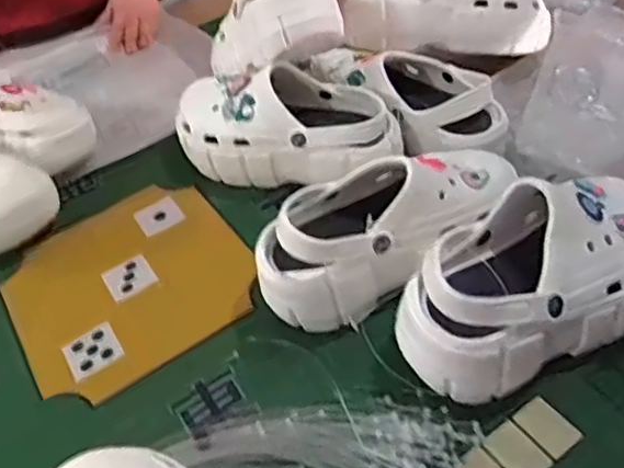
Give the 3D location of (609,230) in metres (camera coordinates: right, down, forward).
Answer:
(0.231, -0.006, 0.528)

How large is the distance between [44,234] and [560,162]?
21.09 inches

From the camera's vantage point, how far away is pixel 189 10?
1.915m

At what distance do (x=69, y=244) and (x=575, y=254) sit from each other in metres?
0.486

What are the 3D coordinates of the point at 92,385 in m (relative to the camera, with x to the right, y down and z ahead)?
(-0.181, 0.120, 0.567)

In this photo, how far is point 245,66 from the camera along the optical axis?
722mm

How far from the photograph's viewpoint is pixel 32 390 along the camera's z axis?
22.30 inches

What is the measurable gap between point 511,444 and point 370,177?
0.813 ft

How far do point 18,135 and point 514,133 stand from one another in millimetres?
533

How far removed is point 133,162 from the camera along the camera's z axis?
768 millimetres

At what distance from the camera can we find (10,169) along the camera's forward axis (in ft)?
2.111

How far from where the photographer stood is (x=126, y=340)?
0.595 m

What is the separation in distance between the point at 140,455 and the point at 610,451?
12.49 inches

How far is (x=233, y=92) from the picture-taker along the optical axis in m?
0.687

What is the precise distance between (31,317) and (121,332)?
0.306ft

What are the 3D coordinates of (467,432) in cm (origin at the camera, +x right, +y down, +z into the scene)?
(10.8, 13.4, 49.6)

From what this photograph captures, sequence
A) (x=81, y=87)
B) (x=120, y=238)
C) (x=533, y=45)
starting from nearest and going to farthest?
(x=120, y=238) < (x=533, y=45) < (x=81, y=87)

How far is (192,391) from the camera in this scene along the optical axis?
0.553m

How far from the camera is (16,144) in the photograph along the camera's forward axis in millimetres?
701

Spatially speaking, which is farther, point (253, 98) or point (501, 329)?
point (253, 98)

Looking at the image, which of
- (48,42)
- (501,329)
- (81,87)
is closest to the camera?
(501,329)

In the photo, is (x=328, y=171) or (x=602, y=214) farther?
(x=328, y=171)

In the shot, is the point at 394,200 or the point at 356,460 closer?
the point at 356,460
